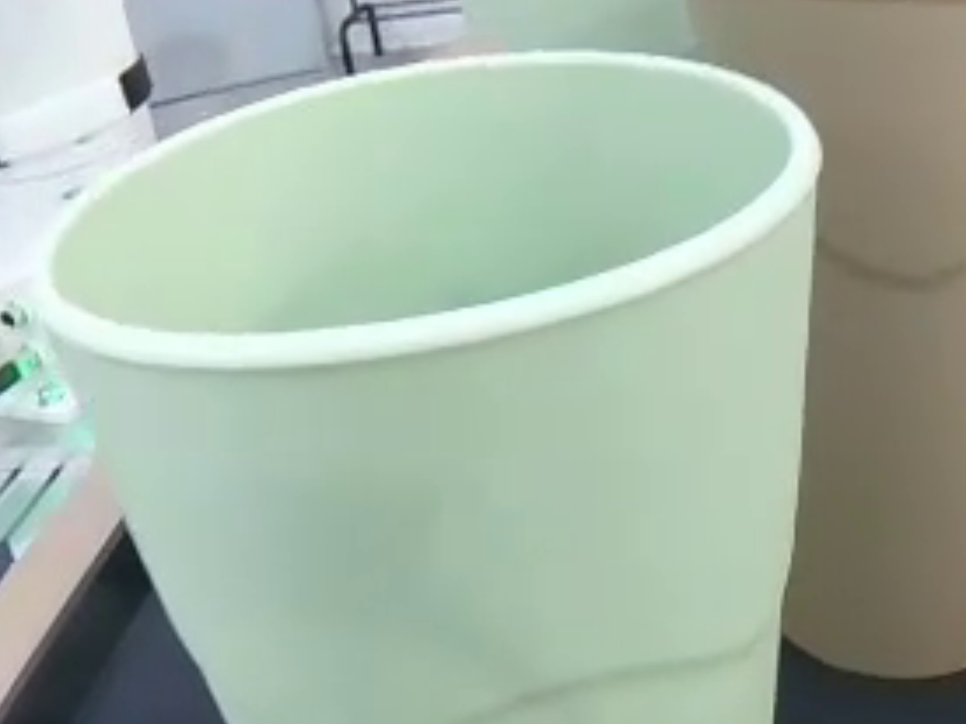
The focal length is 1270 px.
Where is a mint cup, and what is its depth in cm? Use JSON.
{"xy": [428, 348], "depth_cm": 9.8}
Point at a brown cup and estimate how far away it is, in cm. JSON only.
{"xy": [950, 43], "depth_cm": 18.4}
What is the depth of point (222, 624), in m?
0.13
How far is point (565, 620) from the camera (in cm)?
12.0
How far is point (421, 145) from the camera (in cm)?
16.9
